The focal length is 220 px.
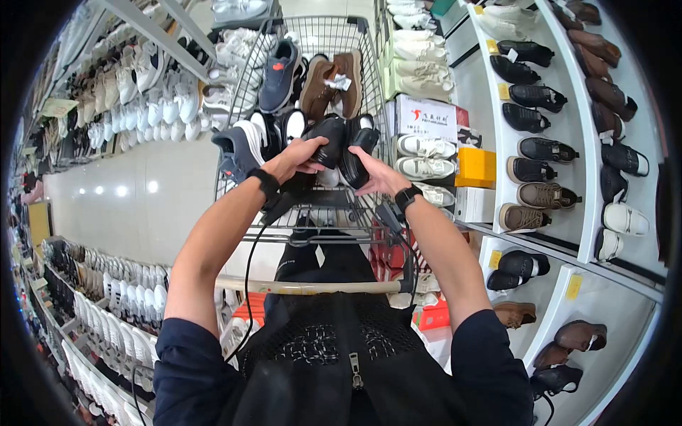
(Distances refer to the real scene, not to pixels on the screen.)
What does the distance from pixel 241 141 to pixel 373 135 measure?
13.06 inches

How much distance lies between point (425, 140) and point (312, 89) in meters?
0.515

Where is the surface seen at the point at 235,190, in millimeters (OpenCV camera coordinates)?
(-158, -33, 303)

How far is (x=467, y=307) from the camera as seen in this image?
0.824 feet

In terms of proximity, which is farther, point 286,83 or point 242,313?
point 242,313

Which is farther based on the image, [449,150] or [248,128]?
[449,150]

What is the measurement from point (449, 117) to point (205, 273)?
47.30 inches

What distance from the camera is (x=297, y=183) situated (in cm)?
63.2

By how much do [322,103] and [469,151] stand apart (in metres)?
0.717

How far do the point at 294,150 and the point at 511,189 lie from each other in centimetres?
79.6

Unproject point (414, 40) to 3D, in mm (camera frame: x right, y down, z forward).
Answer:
(375, -876, 809)

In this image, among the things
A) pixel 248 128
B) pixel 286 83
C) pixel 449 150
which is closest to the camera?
pixel 248 128

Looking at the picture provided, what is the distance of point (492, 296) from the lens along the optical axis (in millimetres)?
772

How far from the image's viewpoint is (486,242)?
2.480 ft

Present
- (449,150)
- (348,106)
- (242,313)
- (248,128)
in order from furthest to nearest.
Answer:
(242,313), (449,150), (348,106), (248,128)

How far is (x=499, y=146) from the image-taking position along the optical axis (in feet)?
2.129

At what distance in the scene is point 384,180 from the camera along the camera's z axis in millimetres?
454

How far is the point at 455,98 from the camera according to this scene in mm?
1356

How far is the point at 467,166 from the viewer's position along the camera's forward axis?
91.3 centimetres

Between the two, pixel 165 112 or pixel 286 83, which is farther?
pixel 165 112

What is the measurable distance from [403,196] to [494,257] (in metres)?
0.650

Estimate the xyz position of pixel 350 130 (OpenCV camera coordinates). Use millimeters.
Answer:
(28, -223, 567)

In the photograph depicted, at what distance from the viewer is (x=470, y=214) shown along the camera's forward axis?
93.3 centimetres
